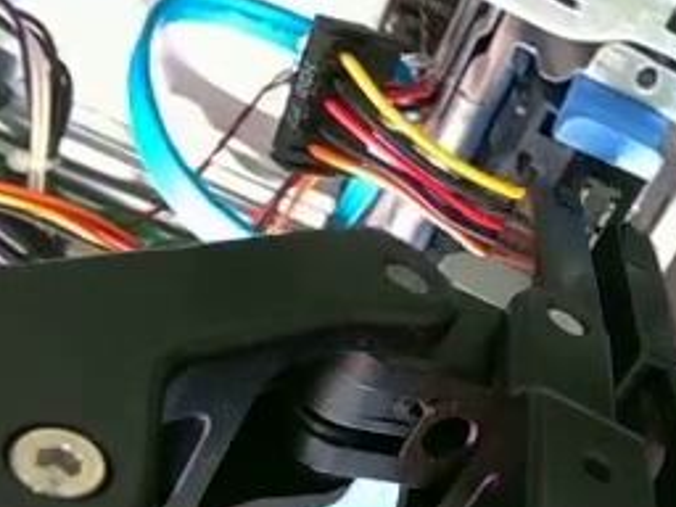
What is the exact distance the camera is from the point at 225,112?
33.5cm

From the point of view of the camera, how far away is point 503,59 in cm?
17.1

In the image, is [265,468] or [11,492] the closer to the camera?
[11,492]

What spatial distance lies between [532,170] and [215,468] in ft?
0.278

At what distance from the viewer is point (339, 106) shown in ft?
0.526

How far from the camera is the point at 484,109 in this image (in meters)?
0.172

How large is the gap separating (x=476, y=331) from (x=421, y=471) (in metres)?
0.018

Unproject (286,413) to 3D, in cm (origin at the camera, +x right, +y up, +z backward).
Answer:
(-0.5, -1.7, -11.2)

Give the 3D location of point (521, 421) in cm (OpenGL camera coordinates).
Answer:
(1.7, -1.5, -9.4)

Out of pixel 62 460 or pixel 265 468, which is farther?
pixel 265 468

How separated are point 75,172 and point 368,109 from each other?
7.95 inches

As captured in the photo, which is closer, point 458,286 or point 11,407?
point 11,407

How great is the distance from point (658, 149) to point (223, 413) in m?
0.088

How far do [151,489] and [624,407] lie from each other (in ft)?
0.236

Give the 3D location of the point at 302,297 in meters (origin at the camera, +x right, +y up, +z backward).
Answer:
(-0.003, -0.004, -0.104)

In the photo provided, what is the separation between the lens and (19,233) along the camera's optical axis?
271 millimetres

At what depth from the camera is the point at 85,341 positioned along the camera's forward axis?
86mm

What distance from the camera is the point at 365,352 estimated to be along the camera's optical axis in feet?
0.354

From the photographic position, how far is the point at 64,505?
2.77 inches

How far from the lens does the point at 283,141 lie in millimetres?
164

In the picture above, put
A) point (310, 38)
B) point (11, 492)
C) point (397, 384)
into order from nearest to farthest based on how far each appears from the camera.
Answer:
point (11, 492) < point (397, 384) < point (310, 38)

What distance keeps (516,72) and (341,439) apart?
0.268 ft

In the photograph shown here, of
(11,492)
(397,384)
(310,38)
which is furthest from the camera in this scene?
(310,38)
